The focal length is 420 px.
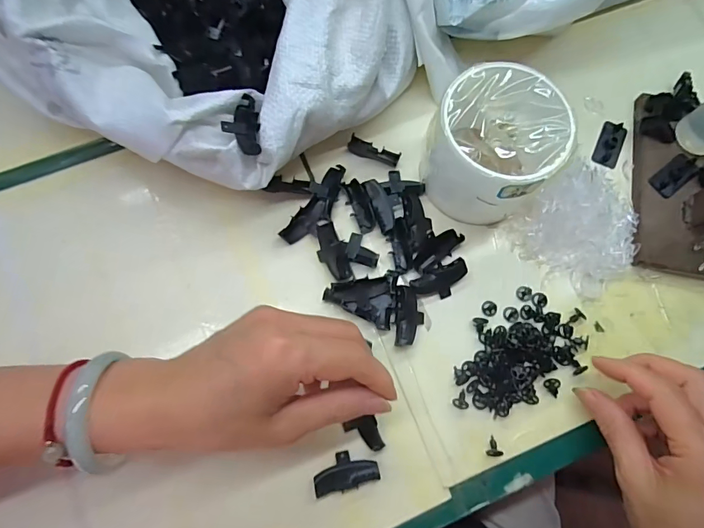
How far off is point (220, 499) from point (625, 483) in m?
0.242

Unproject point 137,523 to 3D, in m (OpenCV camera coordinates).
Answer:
(-0.133, 0.161, 0.260)

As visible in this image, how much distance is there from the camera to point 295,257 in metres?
0.308

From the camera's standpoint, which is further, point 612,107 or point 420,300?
point 612,107

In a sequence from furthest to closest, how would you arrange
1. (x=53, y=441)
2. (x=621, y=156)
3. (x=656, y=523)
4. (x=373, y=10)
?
1. (x=621, y=156)
2. (x=373, y=10)
3. (x=656, y=523)
4. (x=53, y=441)

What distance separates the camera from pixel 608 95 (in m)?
0.356

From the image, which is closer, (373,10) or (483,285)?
(373,10)

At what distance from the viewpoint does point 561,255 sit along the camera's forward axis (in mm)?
311

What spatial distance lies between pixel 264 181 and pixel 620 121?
295mm

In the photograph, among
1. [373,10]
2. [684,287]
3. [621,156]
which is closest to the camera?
[373,10]

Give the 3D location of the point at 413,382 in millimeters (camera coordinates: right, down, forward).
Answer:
(42, 81, 286)

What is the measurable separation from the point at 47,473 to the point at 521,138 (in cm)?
36.5

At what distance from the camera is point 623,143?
1.133 feet

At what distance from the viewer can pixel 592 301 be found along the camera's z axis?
1.002 ft

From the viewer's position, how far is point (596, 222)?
0.311 metres

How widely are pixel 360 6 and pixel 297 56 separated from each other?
5.9 cm

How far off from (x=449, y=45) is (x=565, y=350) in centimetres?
25.7

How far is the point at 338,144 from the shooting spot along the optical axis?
0.331 metres

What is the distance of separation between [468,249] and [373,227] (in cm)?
7.4

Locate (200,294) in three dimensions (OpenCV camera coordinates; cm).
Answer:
(-11.1, 2.2, 30.7)

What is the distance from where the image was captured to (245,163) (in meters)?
0.269

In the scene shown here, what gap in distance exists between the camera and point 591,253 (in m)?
0.310

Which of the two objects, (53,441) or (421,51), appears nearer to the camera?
(53,441)
